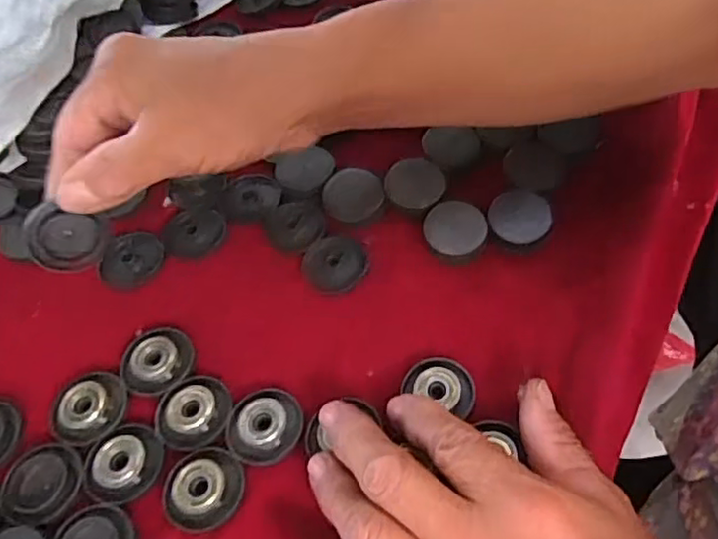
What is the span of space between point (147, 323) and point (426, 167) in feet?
0.542

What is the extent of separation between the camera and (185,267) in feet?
1.164

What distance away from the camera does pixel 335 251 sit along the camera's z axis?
340mm

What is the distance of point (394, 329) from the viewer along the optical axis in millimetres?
318

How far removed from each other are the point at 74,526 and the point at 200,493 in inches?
2.09

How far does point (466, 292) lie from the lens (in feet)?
1.039

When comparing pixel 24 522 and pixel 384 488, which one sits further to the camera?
pixel 24 522

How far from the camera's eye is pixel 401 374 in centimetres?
30.6

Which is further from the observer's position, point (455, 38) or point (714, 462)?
point (714, 462)

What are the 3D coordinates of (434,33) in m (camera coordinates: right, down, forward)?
(0.034, -0.105, 0.274)

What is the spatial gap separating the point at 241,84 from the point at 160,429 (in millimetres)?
158

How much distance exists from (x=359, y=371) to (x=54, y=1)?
262 mm

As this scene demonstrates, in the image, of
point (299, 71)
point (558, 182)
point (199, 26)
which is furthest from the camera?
point (199, 26)

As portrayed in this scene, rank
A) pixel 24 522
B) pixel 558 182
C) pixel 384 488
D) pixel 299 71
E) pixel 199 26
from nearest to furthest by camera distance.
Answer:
1. pixel 384 488
2. pixel 299 71
3. pixel 24 522
4. pixel 558 182
5. pixel 199 26

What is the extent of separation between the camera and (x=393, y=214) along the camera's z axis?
0.342 meters

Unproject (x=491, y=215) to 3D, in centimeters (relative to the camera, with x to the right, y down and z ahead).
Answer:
(7.1, -2.9, 32.8)

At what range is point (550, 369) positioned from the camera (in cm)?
29.4

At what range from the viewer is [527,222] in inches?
12.67

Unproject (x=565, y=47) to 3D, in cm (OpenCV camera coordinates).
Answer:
(9.8, -10.5, 28.3)

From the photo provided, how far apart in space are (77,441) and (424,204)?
0.642 feet

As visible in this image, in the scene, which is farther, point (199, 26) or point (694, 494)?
point (199, 26)

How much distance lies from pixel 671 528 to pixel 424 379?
18.6 cm

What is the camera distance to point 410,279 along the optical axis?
32.7cm
